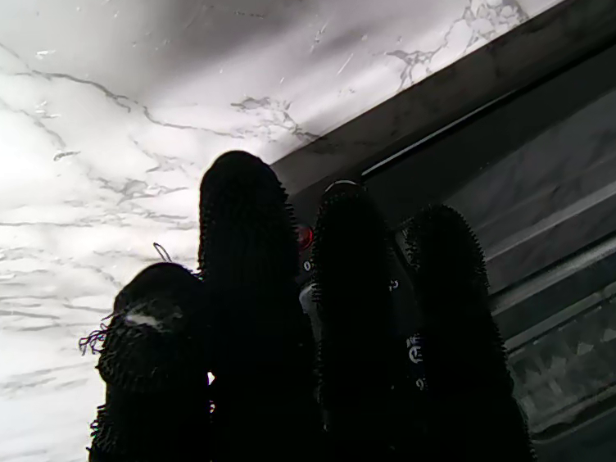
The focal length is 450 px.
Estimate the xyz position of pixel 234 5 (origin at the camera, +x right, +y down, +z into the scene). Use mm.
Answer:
(-22, -72, 149)

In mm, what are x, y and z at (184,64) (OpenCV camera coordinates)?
(-41, -57, 162)

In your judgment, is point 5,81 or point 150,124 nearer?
point 5,81

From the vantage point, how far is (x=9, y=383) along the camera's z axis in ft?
1.00

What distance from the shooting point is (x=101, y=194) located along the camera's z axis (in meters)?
0.20

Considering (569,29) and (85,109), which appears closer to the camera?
(85,109)

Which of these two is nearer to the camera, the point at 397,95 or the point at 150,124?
the point at 150,124

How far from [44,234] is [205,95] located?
9.5 centimetres

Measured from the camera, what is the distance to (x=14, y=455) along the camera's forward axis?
41.3 cm

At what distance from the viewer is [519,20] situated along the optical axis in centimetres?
19.1

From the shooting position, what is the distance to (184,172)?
0.20 meters

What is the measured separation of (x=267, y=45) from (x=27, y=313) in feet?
0.61

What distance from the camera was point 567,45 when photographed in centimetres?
21.5

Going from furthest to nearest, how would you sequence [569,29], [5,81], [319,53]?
[569,29], [319,53], [5,81]

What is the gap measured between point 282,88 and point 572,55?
15.7cm

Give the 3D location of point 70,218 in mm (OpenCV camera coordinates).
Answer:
(-98, -5, 205)

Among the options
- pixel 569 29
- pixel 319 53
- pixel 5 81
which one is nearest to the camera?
pixel 5 81

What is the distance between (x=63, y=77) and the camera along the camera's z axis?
0.15 m

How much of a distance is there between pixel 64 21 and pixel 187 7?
34 mm

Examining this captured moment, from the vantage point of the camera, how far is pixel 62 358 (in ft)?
0.99

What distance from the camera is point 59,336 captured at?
280mm

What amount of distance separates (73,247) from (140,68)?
0.329ft

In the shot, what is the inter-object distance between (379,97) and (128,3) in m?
0.10
